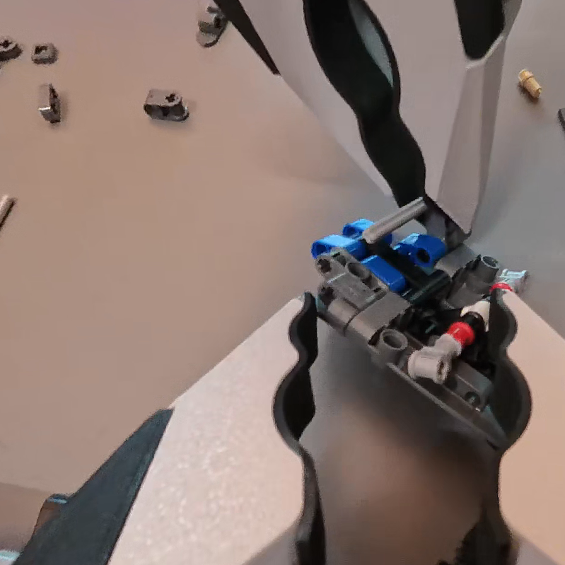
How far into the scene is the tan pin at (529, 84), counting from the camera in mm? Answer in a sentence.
I'd estimate 209 millimeters.

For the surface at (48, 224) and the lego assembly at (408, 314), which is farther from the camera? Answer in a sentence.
I think the surface at (48, 224).

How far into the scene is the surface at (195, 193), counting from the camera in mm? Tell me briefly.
About 211 millimeters from the camera.

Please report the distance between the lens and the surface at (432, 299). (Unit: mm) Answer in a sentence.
I'd say 145 millimeters.

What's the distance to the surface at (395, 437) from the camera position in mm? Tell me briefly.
About 153 millimeters from the camera.

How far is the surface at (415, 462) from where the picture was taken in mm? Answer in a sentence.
The camera is 148 millimeters from the surface at (415, 462).

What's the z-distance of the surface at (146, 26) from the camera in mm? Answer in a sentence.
The camera is 259 millimeters from the surface at (146, 26).

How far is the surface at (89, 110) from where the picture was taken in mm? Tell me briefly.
Maybe 238 millimeters.

